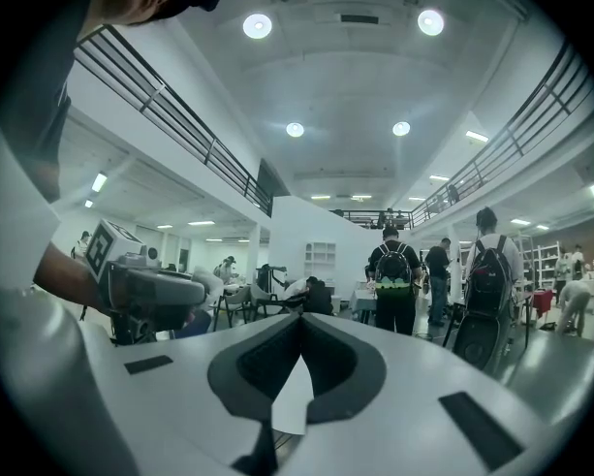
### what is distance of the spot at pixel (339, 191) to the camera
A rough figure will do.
874 cm

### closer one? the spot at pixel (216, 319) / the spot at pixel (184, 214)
The spot at pixel (216, 319)

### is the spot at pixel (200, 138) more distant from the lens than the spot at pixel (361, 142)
No

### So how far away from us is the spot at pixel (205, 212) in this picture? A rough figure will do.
489 cm

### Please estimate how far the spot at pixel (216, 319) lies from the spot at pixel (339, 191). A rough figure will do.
886 cm

